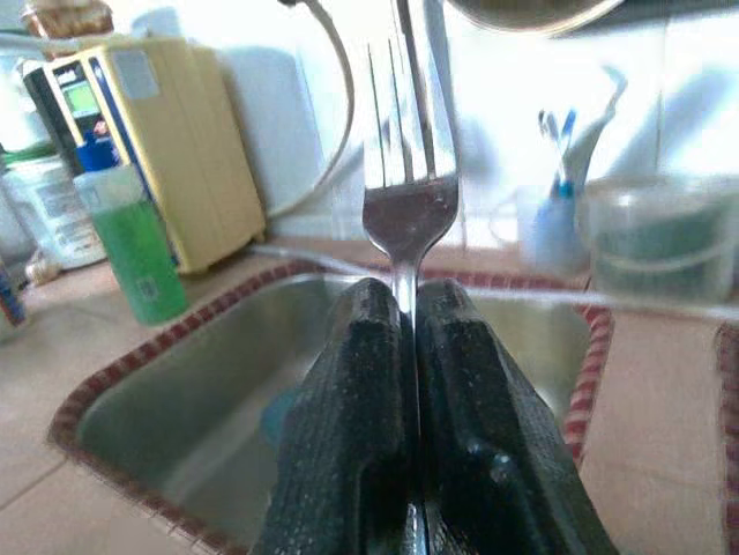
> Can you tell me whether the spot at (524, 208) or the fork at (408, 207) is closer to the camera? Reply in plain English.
That's the fork at (408, 207).
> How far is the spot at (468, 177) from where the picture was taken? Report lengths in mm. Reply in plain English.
It's about 518 mm away.
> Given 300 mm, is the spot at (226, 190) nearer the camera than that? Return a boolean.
False
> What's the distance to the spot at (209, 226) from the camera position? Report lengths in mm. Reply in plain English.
Around 602 mm.
